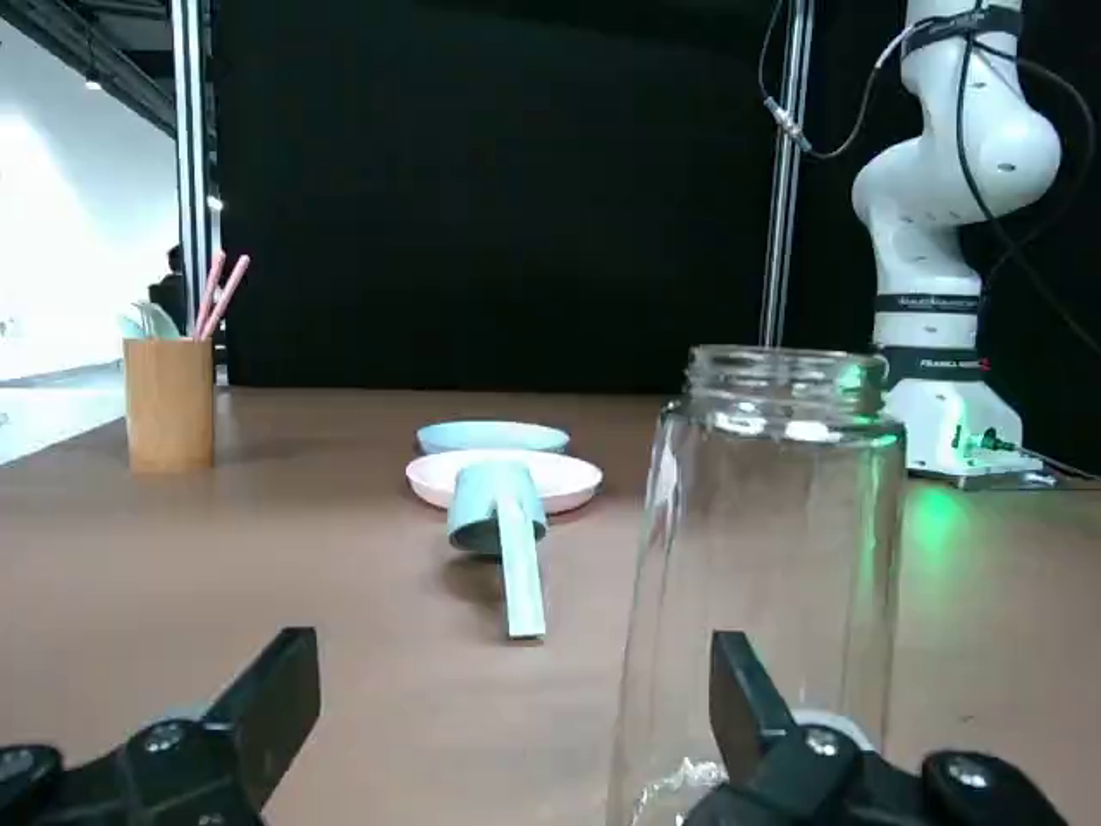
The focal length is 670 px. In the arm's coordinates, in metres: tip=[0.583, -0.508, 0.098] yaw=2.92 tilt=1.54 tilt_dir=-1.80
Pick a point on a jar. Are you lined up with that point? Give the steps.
Jar: at (778, 460)
Going straight down, the gripper lands: below the image
Gap right in the image ≈ 0.065 m
Gap up in the image ≈ 0.023 m
Image right, in the arm's axes = (cos(yaw), sin(yaw)) = (cos(2.92), sin(2.92)) = (-0.976, 0.220)
Image up, in the arm's axes = (-sin(yaw), cos(yaw)) = (-0.220, -0.976)
Move = gap right × image right + gap up × image up = 0.065 × (-0.976, 0.220) + 0.023 × (-0.220, -0.976) = (-0.068, -0.008) m
Target = tip + move = (0.583, -0.508) + (-0.068, -0.008) = (0.515, -0.516) m
Length of the move = √((-0.068)² + (-0.008)²) = 0.068 m
Lined up (within 0.02 m)? 0.068 ≥ 0.02, so no
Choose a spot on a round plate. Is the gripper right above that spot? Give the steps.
Round plate: at (559, 494)
Going straight down, the gripper lands: below the image
Gap right in the image ≈ 0.010 m
Gap up in the image ≈ 0.406 m
Image right, in the arm's axes = (cos(yaw), sin(yaw)) = (cos(2.92), sin(2.92)) = (-0.976, 0.220)
Image up, in the arm's axes = (-sin(yaw), cos(yaw)) = (-0.220, -0.976)
Move = gap right × image right + gap up × image up = 0.010 × (-0.976, 0.220) + 0.406 × (-0.220, -0.976) = (-0.099, -0.394) m
Target = tip + move = (0.583, -0.508) + (-0.099, -0.394) = (0.484, -0.902) m
Length of the move = √((-0.099)² + (-0.394)²) = 0.406 m
Lined up (within 0.02 m)? 0.406 ≥ 0.02, so no
